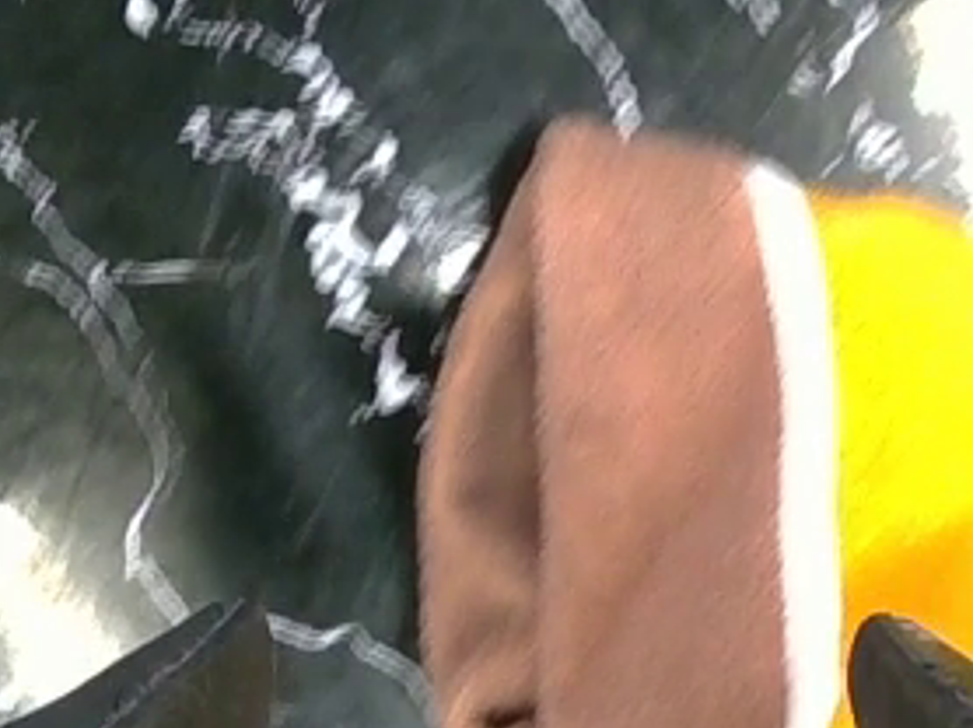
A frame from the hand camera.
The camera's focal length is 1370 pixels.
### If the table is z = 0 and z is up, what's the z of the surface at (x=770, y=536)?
Relative to the table, the height of the surface at (x=770, y=536) is 63 millimetres.

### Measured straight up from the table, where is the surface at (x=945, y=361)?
Measured up from the table, the surface at (x=945, y=361) is at 30 millimetres.

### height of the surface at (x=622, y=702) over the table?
The surface at (x=622, y=702) is 53 millimetres above the table.

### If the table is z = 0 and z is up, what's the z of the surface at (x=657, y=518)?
Measured up from the table, the surface at (x=657, y=518) is at 48 millimetres.

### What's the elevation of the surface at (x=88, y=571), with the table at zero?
Relative to the table, the height of the surface at (x=88, y=571) is 0 millimetres.

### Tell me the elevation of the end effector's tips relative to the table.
The tool tip's height over the table is 91 millimetres.

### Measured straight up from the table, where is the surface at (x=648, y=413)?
Measured up from the table, the surface at (x=648, y=413) is at 42 millimetres.

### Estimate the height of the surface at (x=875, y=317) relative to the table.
Measured up from the table, the surface at (x=875, y=317) is at 28 millimetres.

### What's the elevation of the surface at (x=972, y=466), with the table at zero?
Relative to the table, the height of the surface at (x=972, y=466) is 33 millimetres.

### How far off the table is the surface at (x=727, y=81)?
The surface at (x=727, y=81) is 0 millimetres above the table.

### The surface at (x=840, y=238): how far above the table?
The surface at (x=840, y=238) is 22 millimetres above the table.

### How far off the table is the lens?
The camera is 231 millimetres above the table.

